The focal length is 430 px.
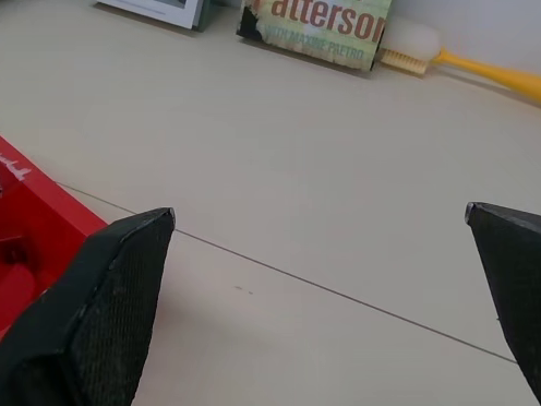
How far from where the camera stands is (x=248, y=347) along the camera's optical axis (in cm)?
24.7

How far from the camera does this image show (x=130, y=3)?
54.3cm

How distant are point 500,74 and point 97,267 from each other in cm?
56.9

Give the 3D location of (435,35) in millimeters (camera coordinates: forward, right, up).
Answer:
(537, 213, 216)

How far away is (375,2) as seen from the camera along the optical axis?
1.552 feet

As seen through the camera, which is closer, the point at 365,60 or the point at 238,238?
the point at 238,238

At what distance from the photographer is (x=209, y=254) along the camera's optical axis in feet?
0.95

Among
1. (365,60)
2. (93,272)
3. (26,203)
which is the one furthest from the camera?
(365,60)

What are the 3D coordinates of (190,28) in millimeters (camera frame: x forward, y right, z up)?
(528, -101, 218)

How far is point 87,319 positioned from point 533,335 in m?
0.08

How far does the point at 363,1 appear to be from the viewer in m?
0.48

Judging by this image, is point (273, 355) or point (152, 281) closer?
point (152, 281)

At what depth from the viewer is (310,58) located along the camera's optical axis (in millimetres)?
531

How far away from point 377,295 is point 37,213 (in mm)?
205

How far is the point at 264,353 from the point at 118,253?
18.8cm

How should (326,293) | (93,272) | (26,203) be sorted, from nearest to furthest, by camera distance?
1. (93,272)
2. (26,203)
3. (326,293)

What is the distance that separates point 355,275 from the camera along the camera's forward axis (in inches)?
11.44

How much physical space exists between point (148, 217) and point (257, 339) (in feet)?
0.57

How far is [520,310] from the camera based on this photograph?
8.2cm

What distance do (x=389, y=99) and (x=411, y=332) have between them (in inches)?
11.73

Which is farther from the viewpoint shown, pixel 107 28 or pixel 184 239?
pixel 107 28

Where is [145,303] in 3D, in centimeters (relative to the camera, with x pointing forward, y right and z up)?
(8.5, -2.4, -2.0)

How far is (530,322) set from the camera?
7.8 centimetres
